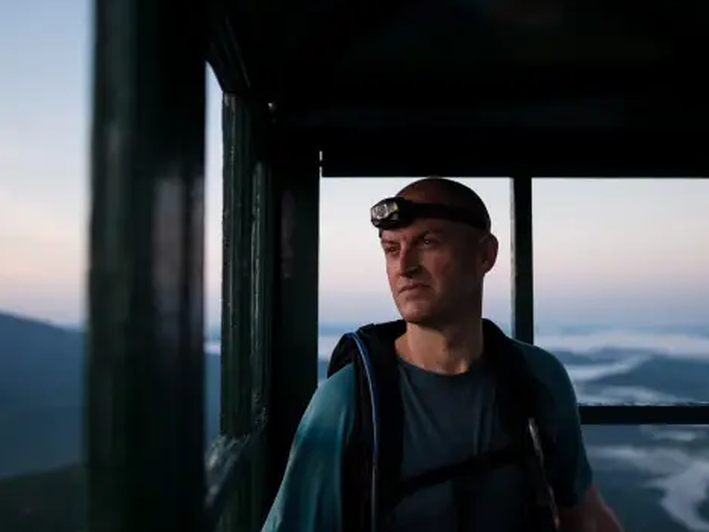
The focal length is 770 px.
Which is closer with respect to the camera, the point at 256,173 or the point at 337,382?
the point at 337,382

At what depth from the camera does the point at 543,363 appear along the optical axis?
1586mm

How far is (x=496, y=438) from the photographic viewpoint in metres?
1.43

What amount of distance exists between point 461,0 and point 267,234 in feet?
2.93

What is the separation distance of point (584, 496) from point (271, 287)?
122 cm

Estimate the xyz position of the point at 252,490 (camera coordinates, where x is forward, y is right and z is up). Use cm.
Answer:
(213, -28, -62)

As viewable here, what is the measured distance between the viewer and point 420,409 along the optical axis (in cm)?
145

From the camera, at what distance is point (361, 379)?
57.2 inches

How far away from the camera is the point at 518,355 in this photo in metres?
1.55

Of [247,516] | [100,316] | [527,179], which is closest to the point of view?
[100,316]

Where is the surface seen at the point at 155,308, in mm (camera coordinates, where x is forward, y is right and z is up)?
(728, -190, -40)

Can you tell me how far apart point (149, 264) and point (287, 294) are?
1780 mm

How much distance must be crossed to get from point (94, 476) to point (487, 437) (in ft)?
2.93

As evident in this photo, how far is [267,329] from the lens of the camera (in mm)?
2374

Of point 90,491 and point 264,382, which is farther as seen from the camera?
point 264,382

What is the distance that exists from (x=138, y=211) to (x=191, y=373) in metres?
0.24

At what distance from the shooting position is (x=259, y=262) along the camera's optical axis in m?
2.30

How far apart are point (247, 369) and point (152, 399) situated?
1.23 metres

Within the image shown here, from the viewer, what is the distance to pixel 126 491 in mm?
699

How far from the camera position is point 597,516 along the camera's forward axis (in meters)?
1.55

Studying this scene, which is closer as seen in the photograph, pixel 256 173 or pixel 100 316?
pixel 100 316

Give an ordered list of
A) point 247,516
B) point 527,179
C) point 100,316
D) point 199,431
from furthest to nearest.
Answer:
point 527,179, point 247,516, point 199,431, point 100,316

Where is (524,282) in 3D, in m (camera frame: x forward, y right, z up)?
(2.52, 0.55, -0.05)
